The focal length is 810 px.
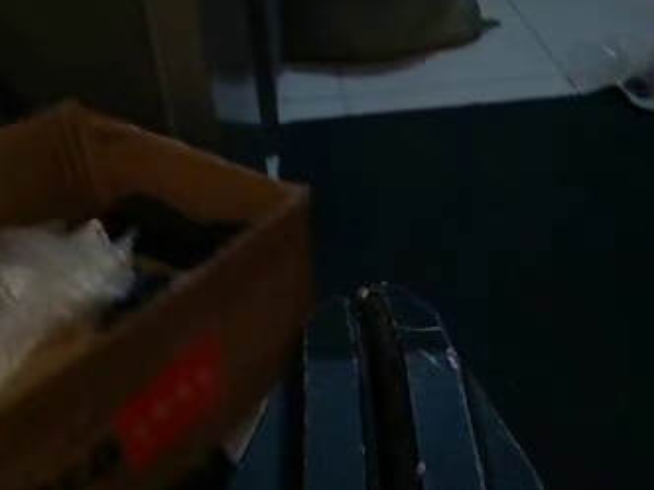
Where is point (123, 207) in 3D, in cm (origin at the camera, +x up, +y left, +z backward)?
(3.5, 18.7, -74.0)

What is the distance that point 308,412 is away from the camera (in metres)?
0.077

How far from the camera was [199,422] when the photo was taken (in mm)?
604

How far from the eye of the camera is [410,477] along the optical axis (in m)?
0.070

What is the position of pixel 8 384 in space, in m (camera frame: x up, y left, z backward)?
(-0.101, 0.230, -0.583)

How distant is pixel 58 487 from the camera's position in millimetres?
505

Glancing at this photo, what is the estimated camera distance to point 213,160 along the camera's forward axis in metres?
0.662

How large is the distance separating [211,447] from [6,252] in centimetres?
22.0

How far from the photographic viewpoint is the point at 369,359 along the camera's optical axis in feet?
0.279

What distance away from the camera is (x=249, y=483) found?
7.2 cm

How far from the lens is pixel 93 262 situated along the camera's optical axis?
1.993 feet

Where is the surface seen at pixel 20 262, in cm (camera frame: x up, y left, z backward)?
(-1.4, 23.5, -61.6)

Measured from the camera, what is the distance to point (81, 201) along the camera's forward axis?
78.1cm
